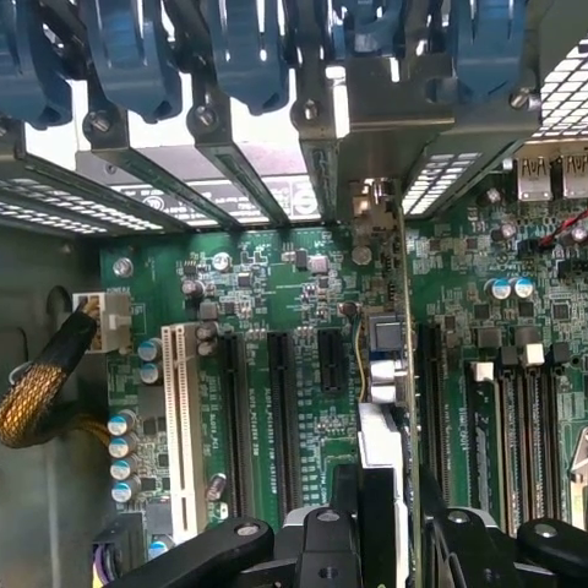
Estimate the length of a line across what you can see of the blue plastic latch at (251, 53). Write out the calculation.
Actual size ≈ 1.1 cm
Edges: (215, 60), (281, 48)
Size in the image = √((281 - 215)² + (60 - 48)²) = 67 px
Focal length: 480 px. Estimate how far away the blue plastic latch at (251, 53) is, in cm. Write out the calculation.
Depth = focal length × actual size / size in the image = 480 × 1.1 / 67 = 7.9 cm
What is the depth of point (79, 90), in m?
0.091
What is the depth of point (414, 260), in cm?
20.4
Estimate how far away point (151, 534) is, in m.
0.200
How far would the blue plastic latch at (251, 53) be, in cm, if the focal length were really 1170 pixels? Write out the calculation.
Depth = focal length × actual size / size in the image = 1170 × 1.1 / 67 = 19.2 cm
